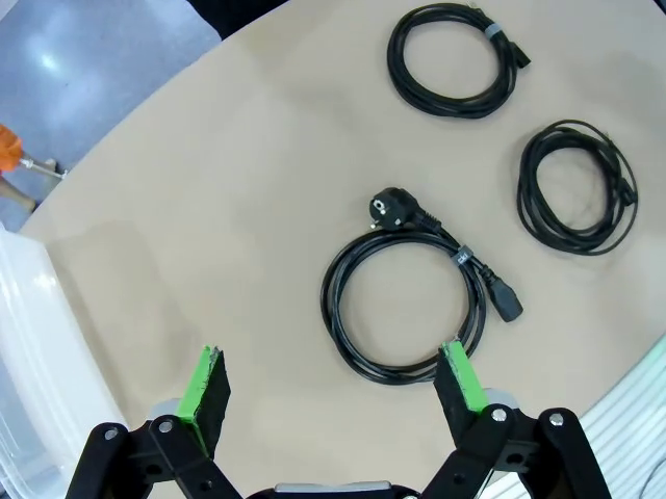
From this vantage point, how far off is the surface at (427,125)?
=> Looks like 368 mm.
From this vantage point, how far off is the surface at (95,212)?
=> Looks like 403 mm.
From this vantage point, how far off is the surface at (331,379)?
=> Looks like 362 mm.
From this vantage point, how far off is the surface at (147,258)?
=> Looks like 391 mm.
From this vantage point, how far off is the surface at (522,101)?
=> Looks like 359 mm.
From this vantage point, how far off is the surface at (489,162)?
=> Looks like 359 mm.
